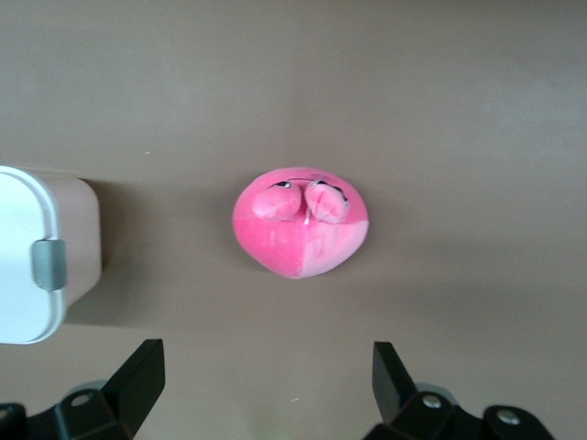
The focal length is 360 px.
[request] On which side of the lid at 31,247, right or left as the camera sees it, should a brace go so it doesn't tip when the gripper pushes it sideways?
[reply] Left
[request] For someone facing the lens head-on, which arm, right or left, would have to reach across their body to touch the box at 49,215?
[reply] Left
